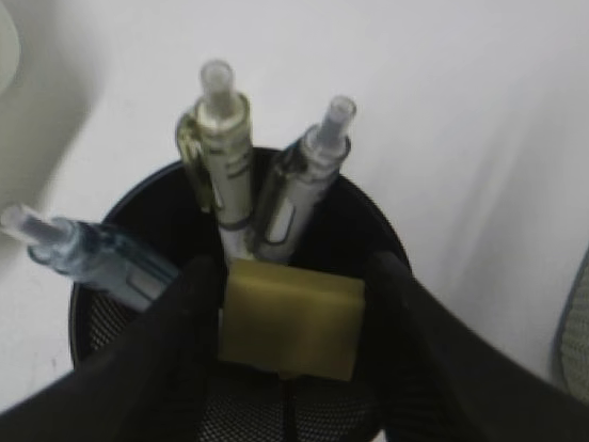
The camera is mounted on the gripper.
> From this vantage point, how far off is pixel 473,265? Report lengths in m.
From where the picture was taken, pixel 473,265 is about 0.210m away.
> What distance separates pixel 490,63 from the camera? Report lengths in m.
The camera depth at pixel 490,63 is 0.212m.
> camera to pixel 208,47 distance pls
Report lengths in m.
Along the camera's viewing axis, pixel 208,47 is 0.210m out.
